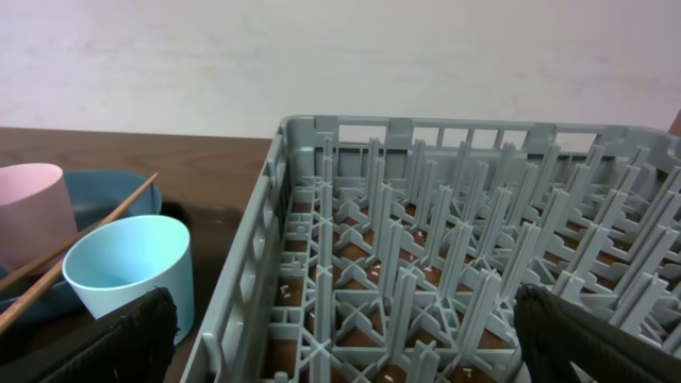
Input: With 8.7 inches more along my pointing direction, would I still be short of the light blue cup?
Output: no
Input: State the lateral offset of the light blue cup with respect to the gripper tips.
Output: left 6.3 inches
